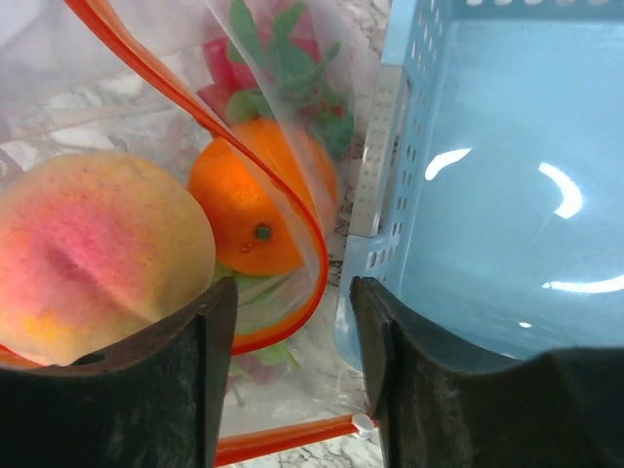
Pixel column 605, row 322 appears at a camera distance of 214 mm.
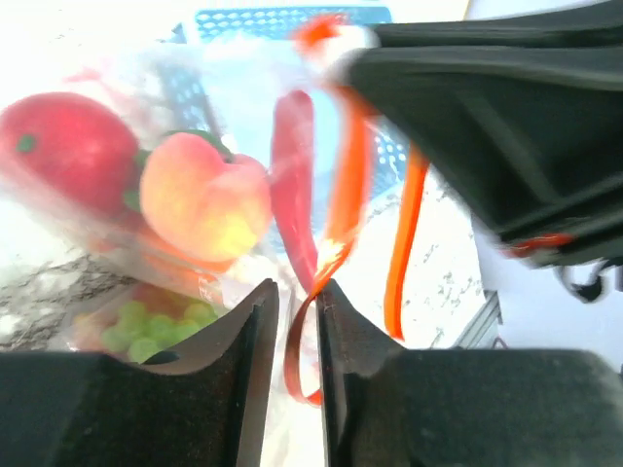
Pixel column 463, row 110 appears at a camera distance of 116 mm.
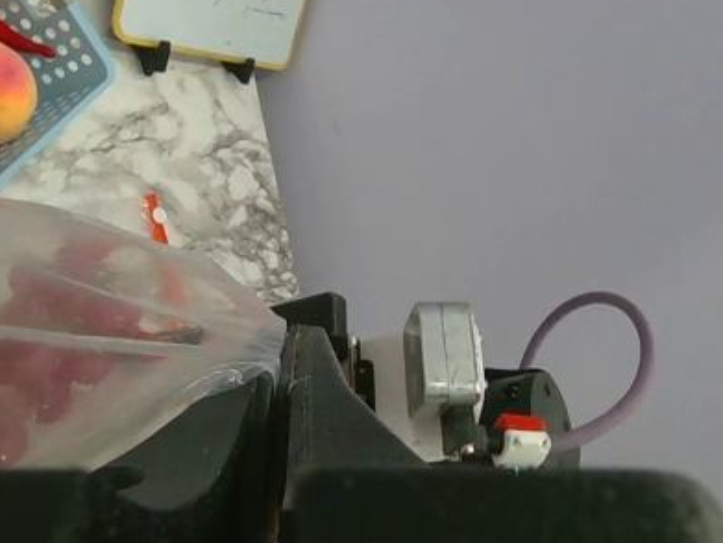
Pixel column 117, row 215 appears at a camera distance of 654 mm.
